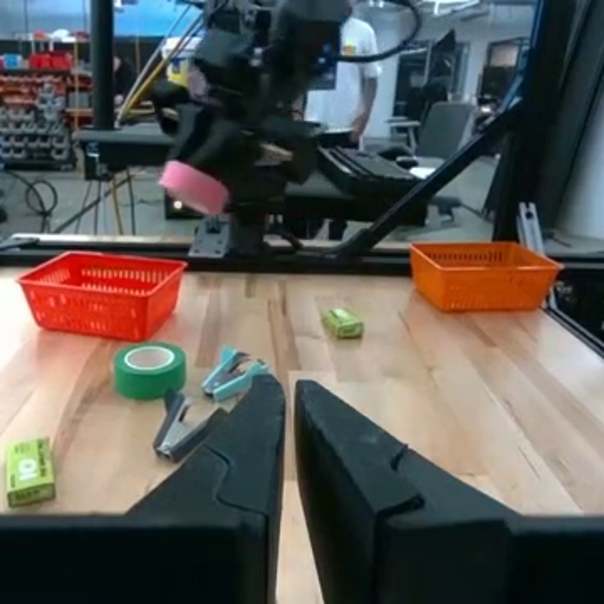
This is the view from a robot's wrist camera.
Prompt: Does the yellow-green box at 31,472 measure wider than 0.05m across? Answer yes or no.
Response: No

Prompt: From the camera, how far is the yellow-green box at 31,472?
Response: 341mm

